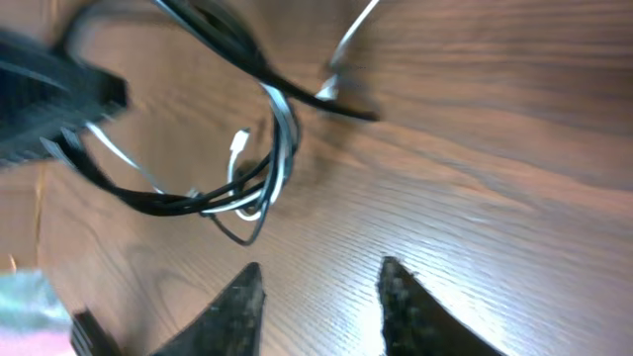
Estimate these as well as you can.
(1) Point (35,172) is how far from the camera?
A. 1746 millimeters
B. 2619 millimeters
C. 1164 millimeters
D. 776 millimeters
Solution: D
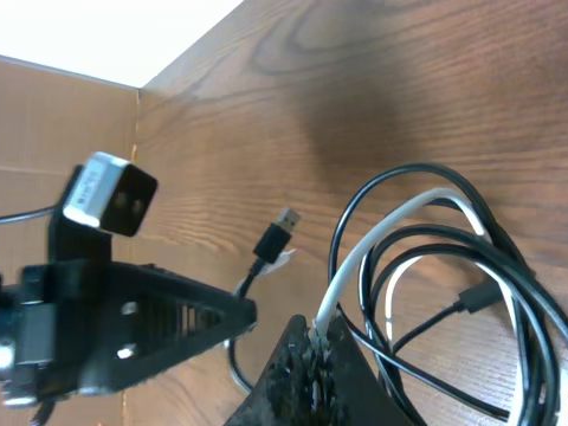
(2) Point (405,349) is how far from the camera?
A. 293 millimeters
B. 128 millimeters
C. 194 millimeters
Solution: A
